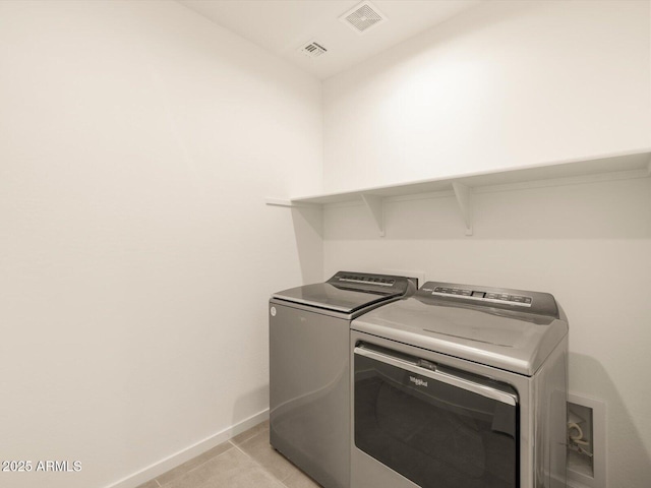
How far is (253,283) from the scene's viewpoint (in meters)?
1.97

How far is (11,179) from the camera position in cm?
116

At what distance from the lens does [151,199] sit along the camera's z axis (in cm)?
153

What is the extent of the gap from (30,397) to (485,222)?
226 cm

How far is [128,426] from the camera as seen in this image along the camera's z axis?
1.44 metres

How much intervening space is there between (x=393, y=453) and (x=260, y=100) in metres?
2.14

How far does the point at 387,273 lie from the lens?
2.04 m

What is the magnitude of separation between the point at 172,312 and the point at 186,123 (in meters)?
1.06

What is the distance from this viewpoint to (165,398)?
1566 mm

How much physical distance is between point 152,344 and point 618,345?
2199 mm

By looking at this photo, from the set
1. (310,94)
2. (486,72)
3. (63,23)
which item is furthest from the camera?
(310,94)

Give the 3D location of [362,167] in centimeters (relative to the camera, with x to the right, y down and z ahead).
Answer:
(28, -58, 220)

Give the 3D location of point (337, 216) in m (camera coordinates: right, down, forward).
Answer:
(0.09, -0.23, 2.36)

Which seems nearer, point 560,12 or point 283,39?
point 560,12

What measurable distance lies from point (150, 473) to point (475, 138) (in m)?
2.48

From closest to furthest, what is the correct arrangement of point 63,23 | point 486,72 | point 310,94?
1. point 63,23
2. point 486,72
3. point 310,94

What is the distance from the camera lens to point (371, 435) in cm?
122

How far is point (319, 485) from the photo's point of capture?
4.80 ft

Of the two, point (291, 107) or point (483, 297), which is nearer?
point (483, 297)

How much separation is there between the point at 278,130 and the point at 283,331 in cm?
141

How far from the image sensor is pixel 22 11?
119cm

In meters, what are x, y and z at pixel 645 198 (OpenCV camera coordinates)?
(1.33, -0.19, 1.22)
